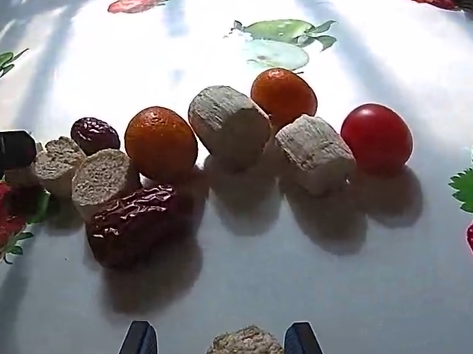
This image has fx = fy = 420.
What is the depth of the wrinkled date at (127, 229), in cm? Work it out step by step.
Real size ≈ 4.5 cm
Endpoints: (91, 250), (187, 195)
Apparent size = √((187 - 91)² + (250 - 195)²) = 111 px
Distance from the camera = focal length · real size / apparent size = 420 · 4.5 / 111 = 17.0 cm
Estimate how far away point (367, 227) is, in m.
0.17
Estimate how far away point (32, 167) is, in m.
0.20
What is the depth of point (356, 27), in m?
0.26
